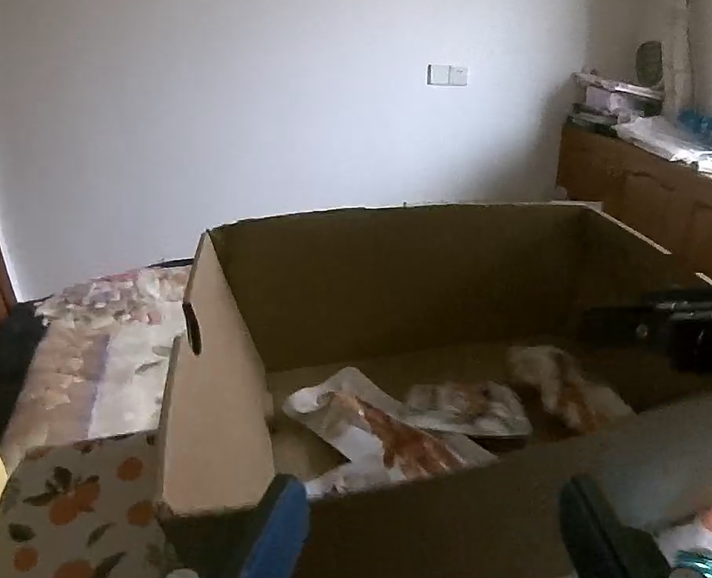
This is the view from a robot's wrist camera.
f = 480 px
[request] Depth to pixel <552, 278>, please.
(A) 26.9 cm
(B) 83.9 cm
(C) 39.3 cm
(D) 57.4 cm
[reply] C
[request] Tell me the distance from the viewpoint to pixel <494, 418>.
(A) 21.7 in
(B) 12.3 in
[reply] B
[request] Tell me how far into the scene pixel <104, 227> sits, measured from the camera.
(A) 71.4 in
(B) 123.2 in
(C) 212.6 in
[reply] A
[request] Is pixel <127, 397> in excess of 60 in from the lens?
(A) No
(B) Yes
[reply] A
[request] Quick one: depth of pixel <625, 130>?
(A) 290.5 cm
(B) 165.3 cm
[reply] B
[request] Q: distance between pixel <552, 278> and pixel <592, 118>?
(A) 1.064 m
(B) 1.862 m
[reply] B
